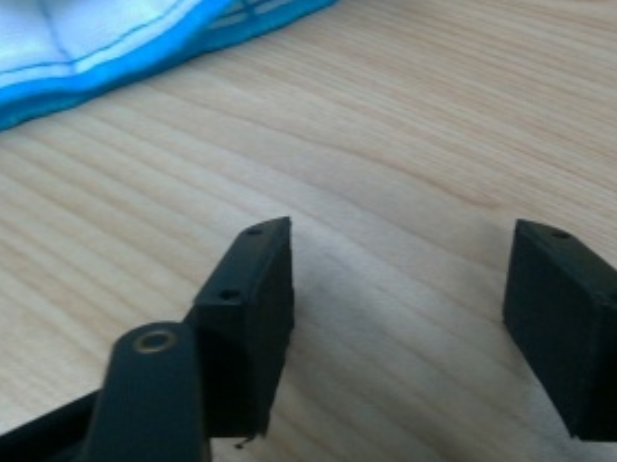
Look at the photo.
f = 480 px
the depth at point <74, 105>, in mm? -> 145 mm
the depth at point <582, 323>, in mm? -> 66 mm
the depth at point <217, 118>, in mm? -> 139 mm
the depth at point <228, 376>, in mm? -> 70 mm
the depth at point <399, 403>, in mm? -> 99 mm
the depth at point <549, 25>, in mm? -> 147 mm
